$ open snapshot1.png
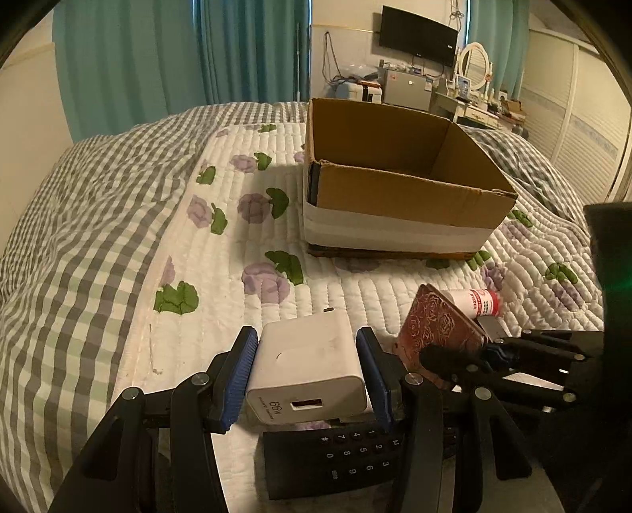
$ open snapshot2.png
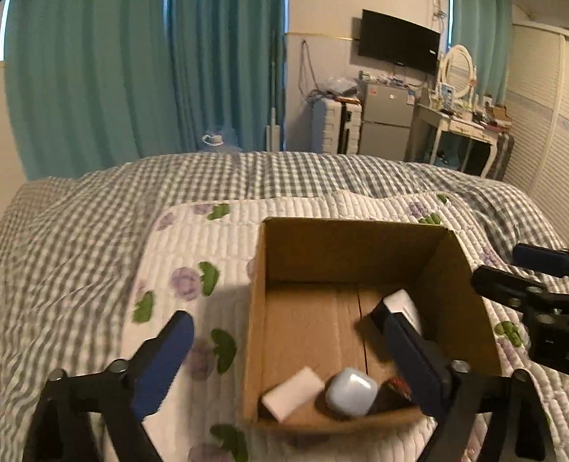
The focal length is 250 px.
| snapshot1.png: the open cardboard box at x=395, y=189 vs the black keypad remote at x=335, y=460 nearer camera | The black keypad remote. |
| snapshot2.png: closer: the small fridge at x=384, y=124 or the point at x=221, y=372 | The point at x=221, y=372. |
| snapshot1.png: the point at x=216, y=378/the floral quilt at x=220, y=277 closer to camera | The point at x=216, y=378. |
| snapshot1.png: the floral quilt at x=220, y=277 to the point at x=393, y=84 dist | 192.7 cm. |
